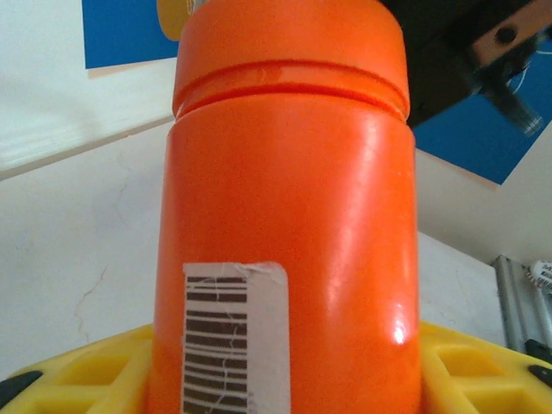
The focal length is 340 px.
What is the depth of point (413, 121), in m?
0.135
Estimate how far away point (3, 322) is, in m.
0.315
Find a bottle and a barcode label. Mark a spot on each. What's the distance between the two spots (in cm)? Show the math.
Bottle: pixel (285, 216), depth ≈ 5.3 cm
Barcode label: pixel (235, 337), depth ≈ 5.3 cm
Offset across the image ≈ 2.0 cm
Depth offset = 5.3 - 5.3 = 0.0 cm
Distance = √(offset across the image² + depth offset²) = √(2.0² + 0.0²) = 2.0 cm
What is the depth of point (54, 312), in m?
0.336
